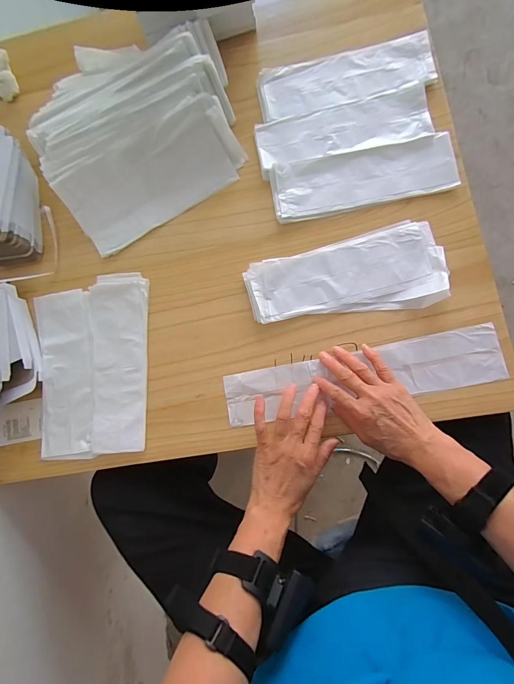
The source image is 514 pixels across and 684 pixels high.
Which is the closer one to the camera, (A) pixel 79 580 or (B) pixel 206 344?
(B) pixel 206 344

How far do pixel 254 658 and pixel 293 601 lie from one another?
5.9cm

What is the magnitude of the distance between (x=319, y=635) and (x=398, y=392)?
0.262 metres

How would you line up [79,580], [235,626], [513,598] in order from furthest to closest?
1. [79,580]
2. [513,598]
3. [235,626]

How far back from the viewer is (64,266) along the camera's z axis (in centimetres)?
50.6

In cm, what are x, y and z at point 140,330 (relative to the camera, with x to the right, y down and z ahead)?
(-17.4, -1.7, 47.7)

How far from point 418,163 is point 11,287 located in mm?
619

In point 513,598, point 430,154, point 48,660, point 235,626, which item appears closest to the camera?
point 235,626

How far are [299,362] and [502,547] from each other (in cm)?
27.5

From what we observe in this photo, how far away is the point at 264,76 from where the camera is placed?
0.487m

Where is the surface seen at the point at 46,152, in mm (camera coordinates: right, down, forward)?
(-301, -271, 458)

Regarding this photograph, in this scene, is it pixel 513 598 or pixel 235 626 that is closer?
pixel 235 626

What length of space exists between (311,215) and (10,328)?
1.519 ft

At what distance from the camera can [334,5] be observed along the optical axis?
0.497 meters

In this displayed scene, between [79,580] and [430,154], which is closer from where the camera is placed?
[430,154]

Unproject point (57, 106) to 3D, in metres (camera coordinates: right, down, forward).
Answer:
(-0.292, -0.346, 0.470)

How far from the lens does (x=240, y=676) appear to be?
26.8cm

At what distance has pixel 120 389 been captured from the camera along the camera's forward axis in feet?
1.535

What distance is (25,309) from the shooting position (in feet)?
1.604

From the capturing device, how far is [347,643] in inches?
11.91

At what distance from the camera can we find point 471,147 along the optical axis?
0.912 m

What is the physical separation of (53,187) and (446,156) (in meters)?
0.555

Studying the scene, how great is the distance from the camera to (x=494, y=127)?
2.983ft
